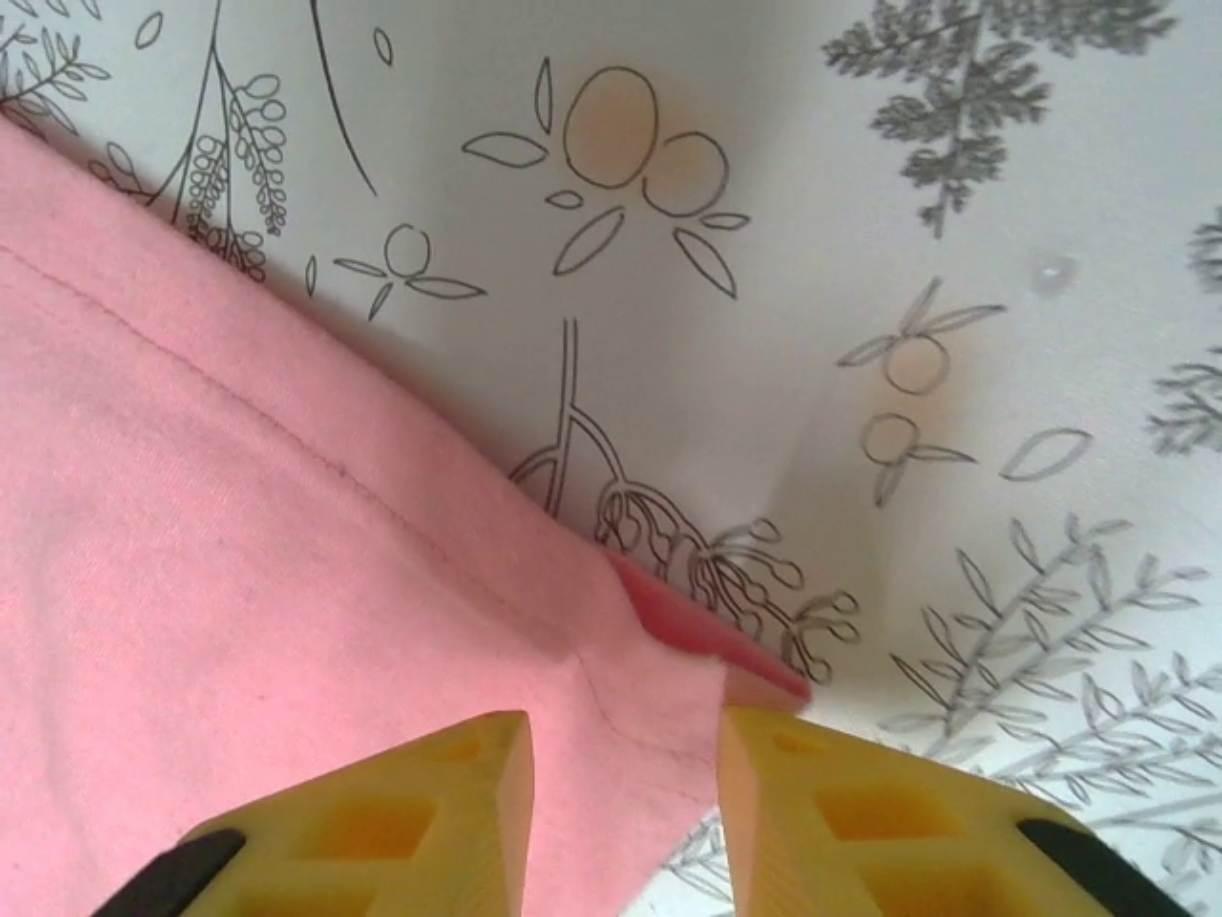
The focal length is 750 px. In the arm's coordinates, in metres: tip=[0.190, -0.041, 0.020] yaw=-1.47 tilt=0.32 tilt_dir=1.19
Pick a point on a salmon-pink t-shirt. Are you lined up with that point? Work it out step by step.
Salmon-pink t-shirt: pixel (249, 574)
Where the gripper would land: (647, 691)
Gap right in the picture ≈ -0.064 m
Gap up in the picture ≈ 0.011 m
Picture right, in the arm's axes = (cos(yaw), sin(yaw)) = (cos(-1.47), sin(-1.47)) = (0.101, -0.995)
Picture up, in the arm's axes = (-sin(yaw), cos(yaw)) = (0.995, 0.101)
Move = gap right × picture right + gap up × picture up = -0.064 × (0.101, -0.995) + 0.011 × (0.995, 0.101) = (0.004, 0.065) m
New position = tip + move = (0.190, -0.041) + (0.004, 0.065) = (0.194, 0.024) m
Length of the move = √(0.004² + 0.065²) = 0.065 m
Lined up (within 0.02 m)? 0.065 ≥ 0.02, so no
